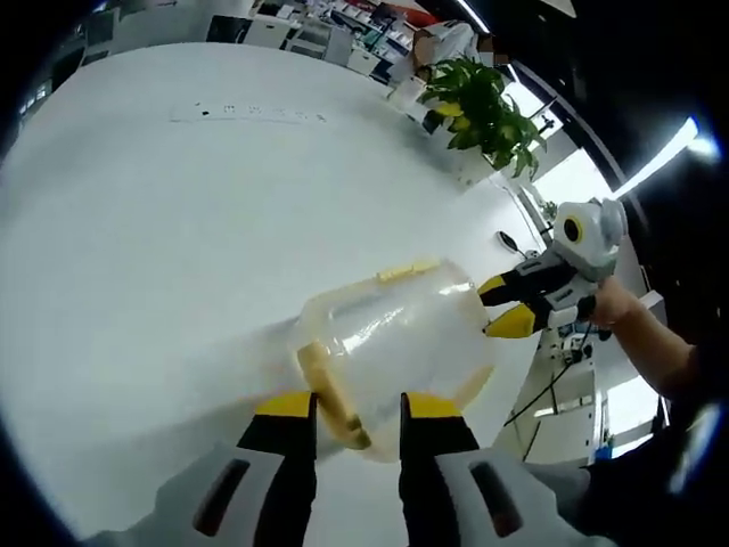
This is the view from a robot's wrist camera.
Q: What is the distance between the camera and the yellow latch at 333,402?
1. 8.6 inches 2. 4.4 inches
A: 2
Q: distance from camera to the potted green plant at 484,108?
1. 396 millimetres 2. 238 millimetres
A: 1
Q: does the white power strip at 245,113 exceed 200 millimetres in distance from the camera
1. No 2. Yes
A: 2
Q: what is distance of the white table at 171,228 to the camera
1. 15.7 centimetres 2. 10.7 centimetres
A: 1
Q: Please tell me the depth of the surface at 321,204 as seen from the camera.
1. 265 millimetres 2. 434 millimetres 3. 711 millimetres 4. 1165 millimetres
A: 1
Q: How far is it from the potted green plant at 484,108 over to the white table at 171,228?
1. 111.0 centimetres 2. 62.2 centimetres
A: 2
